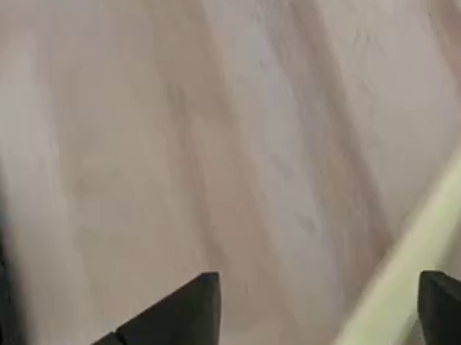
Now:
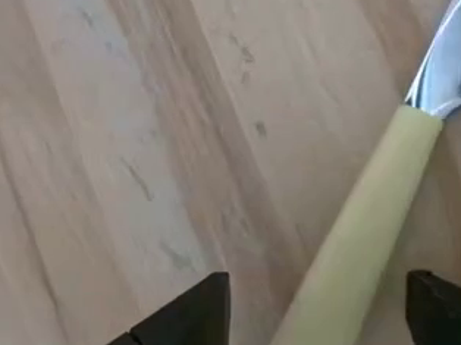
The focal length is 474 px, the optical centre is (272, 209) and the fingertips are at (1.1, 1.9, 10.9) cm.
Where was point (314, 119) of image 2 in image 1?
[414, 139]
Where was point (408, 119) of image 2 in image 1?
out of view
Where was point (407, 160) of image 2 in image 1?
out of view
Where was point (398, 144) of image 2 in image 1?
out of view
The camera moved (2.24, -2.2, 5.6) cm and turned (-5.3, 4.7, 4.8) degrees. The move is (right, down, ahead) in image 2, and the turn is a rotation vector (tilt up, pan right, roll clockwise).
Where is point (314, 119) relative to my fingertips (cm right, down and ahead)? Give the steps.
Match in image 1: (414, 139)
Lens distortion: small
With the camera's turn undone = (414, 139) rotated by (5.3, -4.7, -4.8) degrees = (367, 85)
Shift in x = 367 - 314 = 53 px
Pixels from centre = 367 - 272 = 95 px
Depth = (focal length * move right - pixels from centre * move ahead) / shift = (474 * 2.24 - 95 * 5.6) / 53 = (1061.76 - 532) / 53 = 529.76 / 53 = 10.0 cm
Right of the camera = (x - centre x) * depth / focal length = (314 - 272) * 10.0 / 474 = 0.9 cm
Down from the camera = (y - centre y) * depth / focal length = (119 - 209) * 10.0 / 474 = -1.9 cm
From the fingertips = (right, down, depth) - fingertips = (0.9, -1.9, 10.0) - (1.1, 1.9, 10.9) = (-0.2, -3.8, -0.9) cm
Is that point where the fingertips would close? no
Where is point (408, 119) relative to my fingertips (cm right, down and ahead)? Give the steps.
Match in image 1: out of view, so can't triangulate
Estimated depth: about 9.0 cm
Right of the camera = (x - centre x) * depth / focal length = (408 - 272) * 9.0 / 474 = 2.6 cm
Down from the camera = (y - centre y) * depth / focal length = (119 - 209) * 9.0 / 474 = -1.7 cm
From the fingertips = (right, down, depth) - fingertips = (2.6, -1.7, 9.0) - (1.1, 1.9, 10.9) = (1.5, -3.6, -1.9) cm
Is that point where the fingertips would close? no
